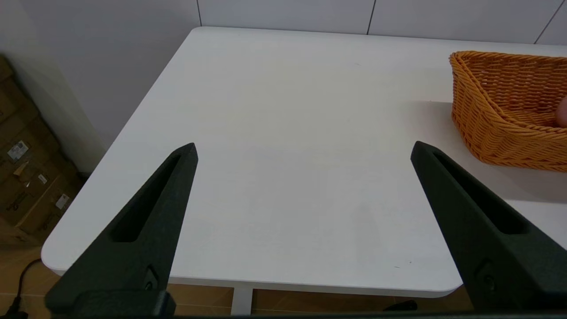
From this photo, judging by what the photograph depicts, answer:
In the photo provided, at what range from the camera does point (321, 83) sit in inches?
20.36

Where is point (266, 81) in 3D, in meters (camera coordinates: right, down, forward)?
(-0.039, -0.147, 0.515)

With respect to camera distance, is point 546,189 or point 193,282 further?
point 546,189

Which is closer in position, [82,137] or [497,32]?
[497,32]

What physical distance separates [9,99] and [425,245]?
1119 millimetres

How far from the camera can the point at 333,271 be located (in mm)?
277

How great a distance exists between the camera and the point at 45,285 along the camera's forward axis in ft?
2.97

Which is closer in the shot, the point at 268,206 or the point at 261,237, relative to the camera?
the point at 261,237

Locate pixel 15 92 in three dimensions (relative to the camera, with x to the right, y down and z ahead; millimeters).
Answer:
(-804, -210, 836)

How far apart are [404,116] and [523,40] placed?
1.672 feet

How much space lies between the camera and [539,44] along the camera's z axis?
0.70 meters

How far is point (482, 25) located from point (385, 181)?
57.8cm

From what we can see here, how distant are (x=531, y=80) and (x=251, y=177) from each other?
454 mm

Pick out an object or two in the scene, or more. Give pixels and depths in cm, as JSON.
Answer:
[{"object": "basket", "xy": [492, 133], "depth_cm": 34.4}]

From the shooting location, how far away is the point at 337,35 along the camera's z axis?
0.68 metres

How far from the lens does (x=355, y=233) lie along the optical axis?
0.31 metres

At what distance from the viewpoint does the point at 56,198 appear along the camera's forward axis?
1.03m

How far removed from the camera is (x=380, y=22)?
0.67 m
